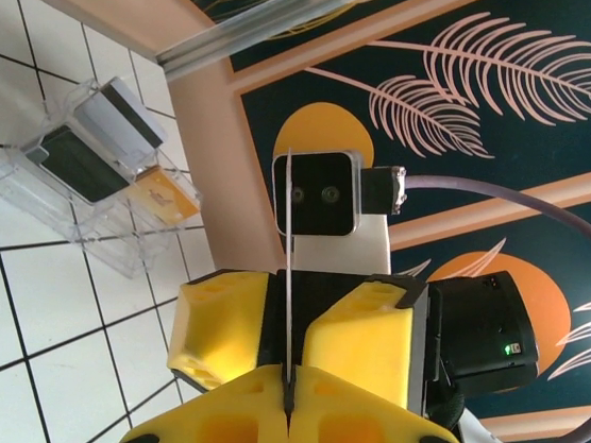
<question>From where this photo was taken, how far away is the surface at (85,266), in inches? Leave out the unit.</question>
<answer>17.9</answer>
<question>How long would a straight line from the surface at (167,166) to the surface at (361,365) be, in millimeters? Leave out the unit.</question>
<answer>612</answer>
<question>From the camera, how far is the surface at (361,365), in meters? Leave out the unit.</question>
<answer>0.123</answer>
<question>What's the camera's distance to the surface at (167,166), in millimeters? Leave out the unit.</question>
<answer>676</answer>
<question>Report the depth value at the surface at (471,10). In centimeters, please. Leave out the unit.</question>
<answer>68.3</answer>
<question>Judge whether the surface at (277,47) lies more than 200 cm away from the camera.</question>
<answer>No.</answer>
